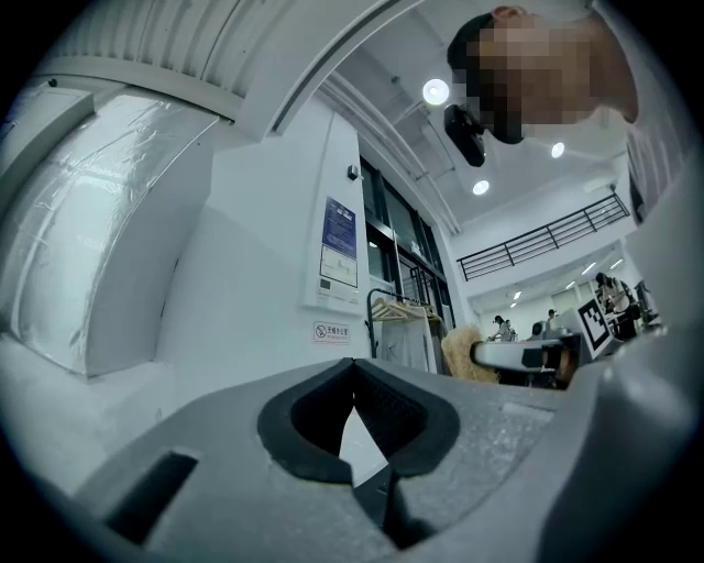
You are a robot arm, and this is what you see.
depth from camera for pixel [386, 282]
Reply in plain English.
I'd estimate 2.1 m.
depth from camera for pixel [421, 202]
Reply in plain English.
I'd estimate 4.1 m.
depth from camera for pixel [441, 153]
Reply in plain English.
I'd estimate 3.4 m.
